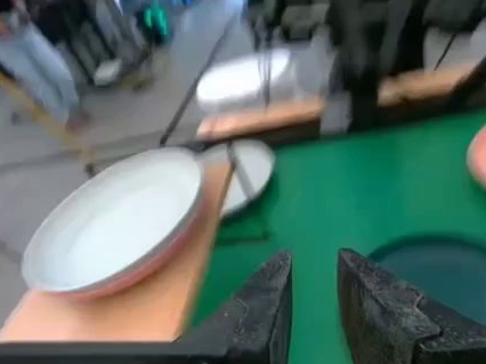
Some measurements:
If the robot shifts sideways to the camera's right, does it go toward or away from the white plate at (112,226)? -> away from
With the gripper at the image centre, which of its sides is more likely to bump the white plate at (112,226), left or right? -> left
